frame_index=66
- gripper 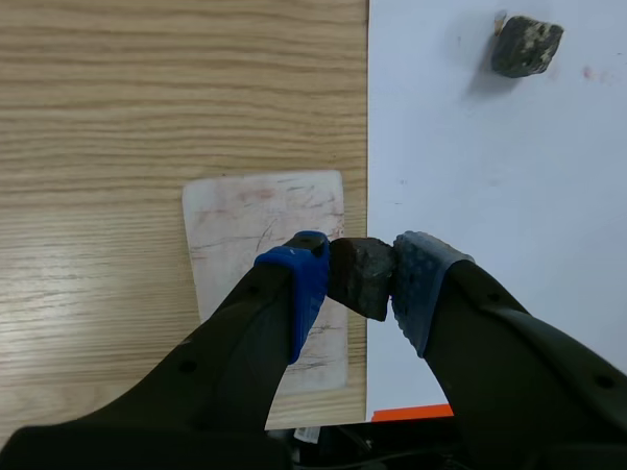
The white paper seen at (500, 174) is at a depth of 17.4 centimetres.
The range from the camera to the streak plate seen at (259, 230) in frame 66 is 16.2 centimetres.
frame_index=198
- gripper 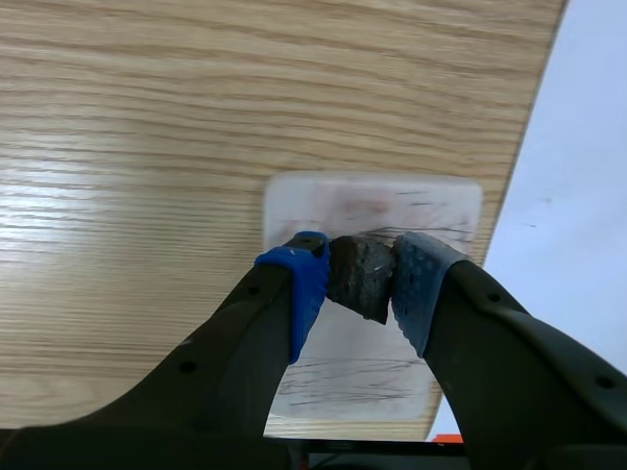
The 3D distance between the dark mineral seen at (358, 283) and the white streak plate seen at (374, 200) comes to 3.5 centimetres.
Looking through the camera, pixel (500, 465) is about 9.2 centimetres away.
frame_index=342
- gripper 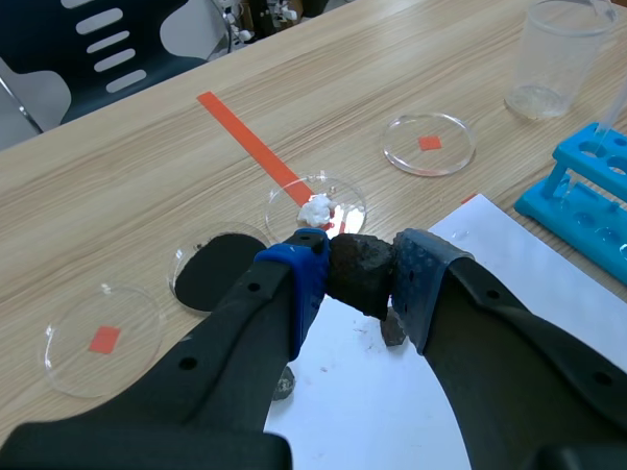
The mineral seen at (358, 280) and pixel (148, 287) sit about 24.4 centimetres from each other.
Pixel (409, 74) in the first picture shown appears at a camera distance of 15.9 centimetres.
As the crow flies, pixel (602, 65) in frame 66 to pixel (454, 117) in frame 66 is 6.2 centimetres.
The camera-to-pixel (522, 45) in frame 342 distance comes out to 39.4 centimetres.
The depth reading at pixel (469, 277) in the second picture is 11.1 centimetres.
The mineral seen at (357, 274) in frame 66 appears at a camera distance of 14.1 centimetres.
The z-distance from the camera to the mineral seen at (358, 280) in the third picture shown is 14.5 centimetres.
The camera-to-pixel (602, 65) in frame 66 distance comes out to 16.3 centimetres.
